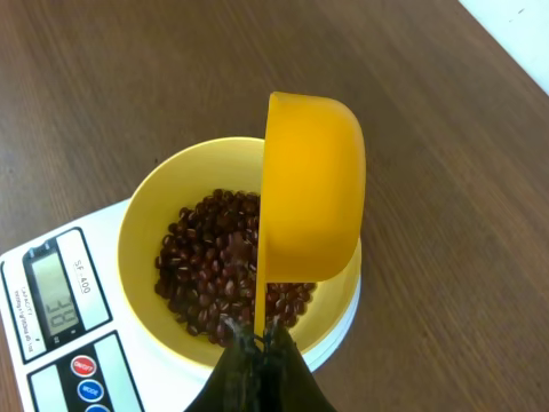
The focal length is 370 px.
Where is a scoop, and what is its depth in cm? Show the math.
Position in the image: (313, 164)
Edges: (261, 213), (360, 218)
Span in pixels = sqrt((360 - 261)^2 + (218 - 213)^2) = 99 px
Real span: about 2.8 cm
Distance = focal length * real span / span in pixels = 370 * 2.8 / 99 = 10.5 cm
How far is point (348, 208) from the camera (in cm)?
10.2
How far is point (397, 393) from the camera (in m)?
0.240
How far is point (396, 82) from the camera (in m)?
0.350
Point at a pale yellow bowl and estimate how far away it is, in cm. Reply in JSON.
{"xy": [220, 164], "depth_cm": 21.6}
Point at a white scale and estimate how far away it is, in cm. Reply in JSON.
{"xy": [93, 366], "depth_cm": 21.3}
